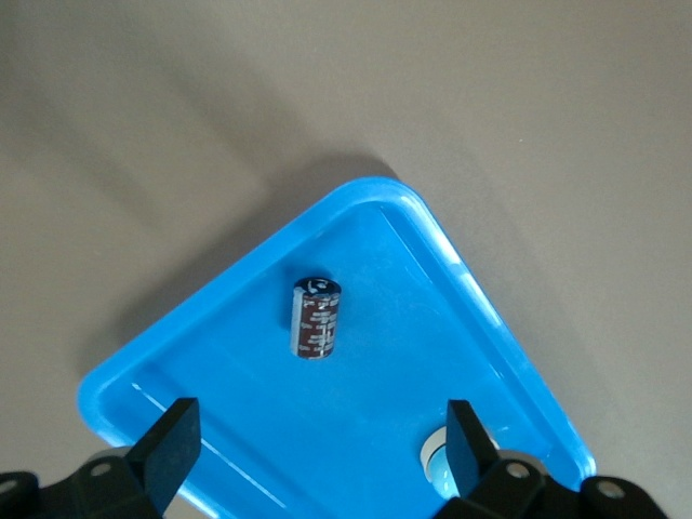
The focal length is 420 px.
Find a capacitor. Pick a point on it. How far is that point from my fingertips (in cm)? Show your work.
Where the fingertips would meet: at (323, 422), depth ≈ 16.4 cm
Capacitor: at (316, 294), depth ≈ 25.4 cm
Ahead = object depth − fingertip depth = 25.4 − 16.4 = 9.0 cm
Right of the fingertips ≈ -1.0 cm
Down from the fingertips ≈ -4.4 cm
Distance = √(ahead² + right² + down²) = √(9.0² + (-1.0)² + (-4.4)²) = 10.1 cm
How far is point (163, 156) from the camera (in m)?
0.242
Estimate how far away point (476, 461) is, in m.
0.115
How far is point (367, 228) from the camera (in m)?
0.268
